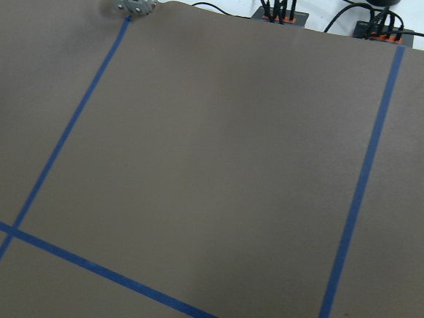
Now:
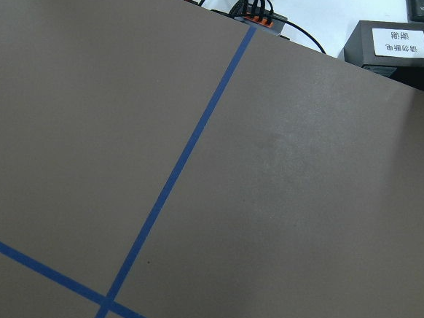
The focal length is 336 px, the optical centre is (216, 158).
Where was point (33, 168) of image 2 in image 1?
[205, 223]
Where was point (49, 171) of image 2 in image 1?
[222, 225]
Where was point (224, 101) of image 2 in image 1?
[389, 129]
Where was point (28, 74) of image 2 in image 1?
[179, 129]
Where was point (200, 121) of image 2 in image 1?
[369, 154]
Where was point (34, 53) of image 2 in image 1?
[180, 107]
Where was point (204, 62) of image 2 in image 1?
[356, 91]
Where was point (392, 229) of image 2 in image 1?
out of view
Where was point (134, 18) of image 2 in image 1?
[271, 58]
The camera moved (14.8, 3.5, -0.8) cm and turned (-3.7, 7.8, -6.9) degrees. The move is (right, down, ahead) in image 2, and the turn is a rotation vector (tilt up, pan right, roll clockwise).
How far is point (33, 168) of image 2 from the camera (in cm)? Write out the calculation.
In image 1: (205, 223)
Lens distortion: small
With the camera's turn undone = (205, 223) rotated by (3.7, -7.8, 6.9) degrees = (153, 197)
Shift in x = 153 - 33 = 120 px
Pixels from centre = 153 - 216 = -63 px
Depth = (focal length * move right - pixels from centre * move ahead) / shift = (336 * 14.8 - (-63) * (-0.8)) / 120 = (4972.8 - 50.4) / 120 = 4922.4 / 120 = 41.0 cm
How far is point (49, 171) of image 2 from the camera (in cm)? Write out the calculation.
In image 1: (222, 225)
Lens distortion: small
With the camera's turn undone = (222, 225) rotated by (3.7, -7.8, 6.9) degrees = (170, 201)
Shift in x = 170 - 49 = 121 px
Pixels from centre = 170 - 216 = -46 px
Depth = (focal length * move right - pixels from centre * move ahead) / shift = (336 * 14.8 - (-46) * (-0.8)) / 121 = (4972.8 - 36.8) / 121 = 4936 / 121 = 40.8 cm
